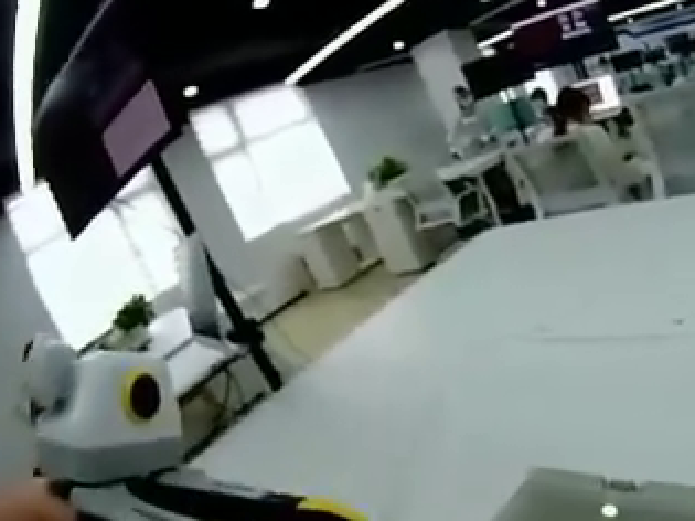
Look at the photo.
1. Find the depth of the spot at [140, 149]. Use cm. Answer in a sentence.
The depth is 81.3 cm.
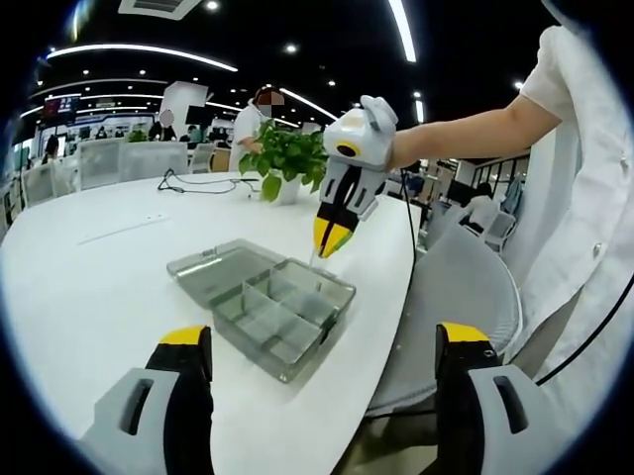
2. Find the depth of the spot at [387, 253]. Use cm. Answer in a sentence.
The depth is 54.1 cm.
